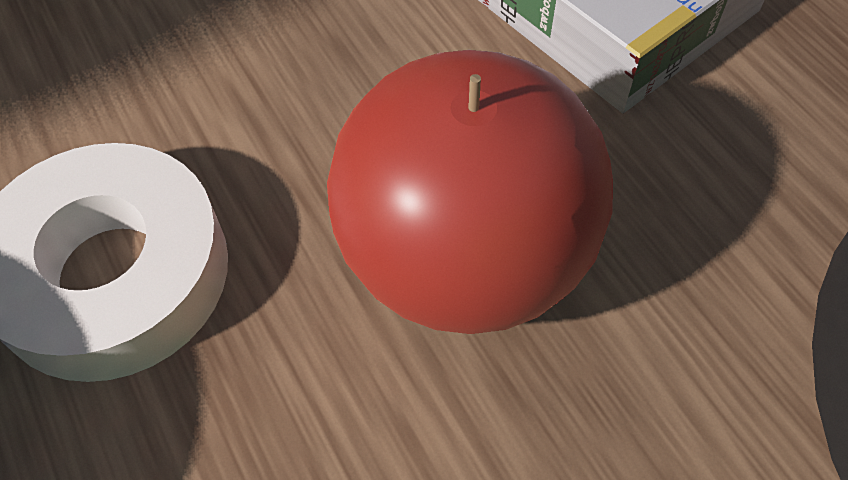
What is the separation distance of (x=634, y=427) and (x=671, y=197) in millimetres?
79

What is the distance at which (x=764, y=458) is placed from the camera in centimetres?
22.2

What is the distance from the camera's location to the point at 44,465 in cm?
22.4

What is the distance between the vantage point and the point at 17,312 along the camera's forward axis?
0.744 feet

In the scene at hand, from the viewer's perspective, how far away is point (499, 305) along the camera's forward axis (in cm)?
20.1

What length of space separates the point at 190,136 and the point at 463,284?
0.433ft

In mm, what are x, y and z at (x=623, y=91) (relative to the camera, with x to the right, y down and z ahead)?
(66, -49, 275)

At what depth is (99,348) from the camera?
8.70 inches

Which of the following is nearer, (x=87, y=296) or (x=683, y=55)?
(x=87, y=296)

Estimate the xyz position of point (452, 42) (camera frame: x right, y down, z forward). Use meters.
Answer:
(0.010, -0.072, 0.302)

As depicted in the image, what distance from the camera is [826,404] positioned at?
0.735 feet

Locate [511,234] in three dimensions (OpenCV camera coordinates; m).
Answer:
(0.020, -0.001, 0.190)

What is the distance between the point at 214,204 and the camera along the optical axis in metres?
0.267

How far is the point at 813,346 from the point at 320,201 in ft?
0.507

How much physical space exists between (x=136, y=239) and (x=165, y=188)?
0.079 ft

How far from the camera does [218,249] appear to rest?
0.801 feet

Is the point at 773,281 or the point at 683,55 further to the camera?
the point at 683,55

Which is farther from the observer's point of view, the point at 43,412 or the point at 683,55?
the point at 683,55

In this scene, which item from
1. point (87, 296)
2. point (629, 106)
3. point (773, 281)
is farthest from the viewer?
point (629, 106)

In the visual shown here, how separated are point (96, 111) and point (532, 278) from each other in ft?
0.574

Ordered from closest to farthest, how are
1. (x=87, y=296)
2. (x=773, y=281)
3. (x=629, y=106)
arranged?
(x=87, y=296), (x=773, y=281), (x=629, y=106)

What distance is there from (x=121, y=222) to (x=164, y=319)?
0.162 feet

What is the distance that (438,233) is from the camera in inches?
7.50
